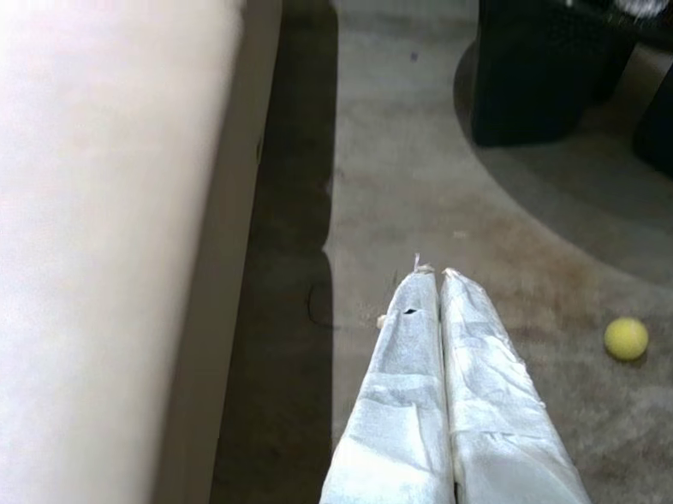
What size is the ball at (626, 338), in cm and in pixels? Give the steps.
Real span: about 7.2 cm
Edges: (626, 317), (626, 362)
Span in pixels = 362 - 317 = 45 px
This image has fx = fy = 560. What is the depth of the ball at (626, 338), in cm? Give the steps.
Distance = focal length * real span / span in pixels = 560 * 7.2 / 45 = 89.6 cm
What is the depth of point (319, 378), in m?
0.84
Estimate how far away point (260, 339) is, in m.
0.86
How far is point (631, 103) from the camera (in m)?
1.32
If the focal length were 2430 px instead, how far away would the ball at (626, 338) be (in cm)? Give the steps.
Distance = focal length * real span / span in pixels = 2430 * 7.2 / 45 = 388.8 cm
